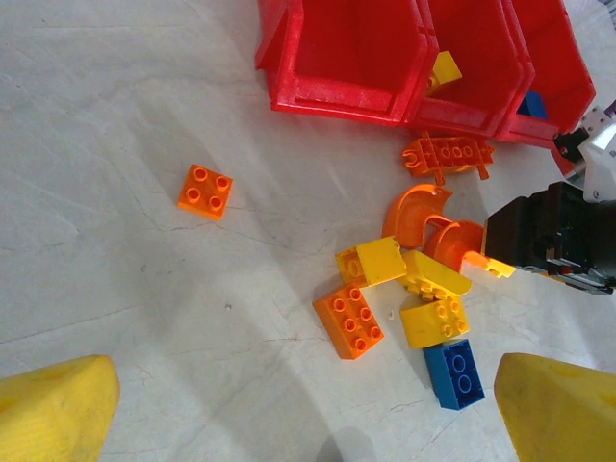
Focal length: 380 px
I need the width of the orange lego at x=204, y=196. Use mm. around 30 millimetres
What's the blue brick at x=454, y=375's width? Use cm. around 3.7 centimetres
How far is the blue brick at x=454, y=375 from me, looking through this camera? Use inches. around 11.8 inches
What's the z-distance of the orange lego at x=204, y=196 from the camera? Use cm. around 26.0 centimetres
